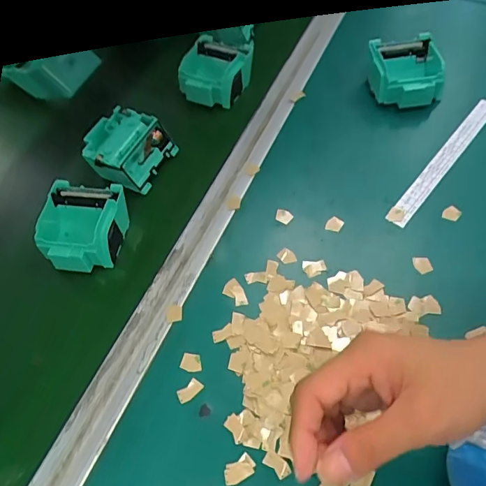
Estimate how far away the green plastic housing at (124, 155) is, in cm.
47.4
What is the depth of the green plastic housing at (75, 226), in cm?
42.5
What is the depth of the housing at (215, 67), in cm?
53.1
